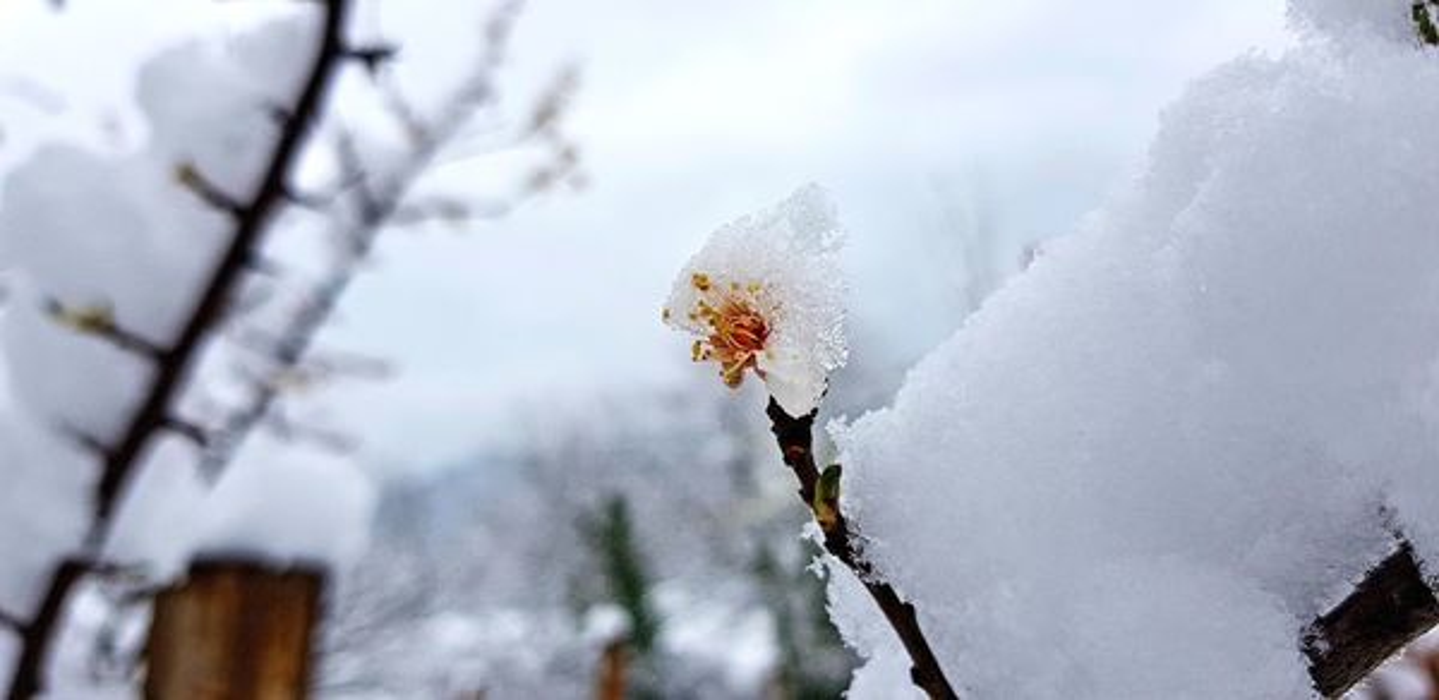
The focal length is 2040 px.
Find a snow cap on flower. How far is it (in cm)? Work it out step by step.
Position in the image: (768, 298)
Opposite edges: (780, 202), (780, 406)
Span in the image = 406 − 202 = 204 px
Real span ≈ 2.4 cm
Depth = focal length × real span ÷ span in the image = 2040 × 2.4 ÷ 204 = 24.0 cm
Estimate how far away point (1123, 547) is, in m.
0.240
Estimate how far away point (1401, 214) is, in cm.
23.6
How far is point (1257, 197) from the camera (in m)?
0.240
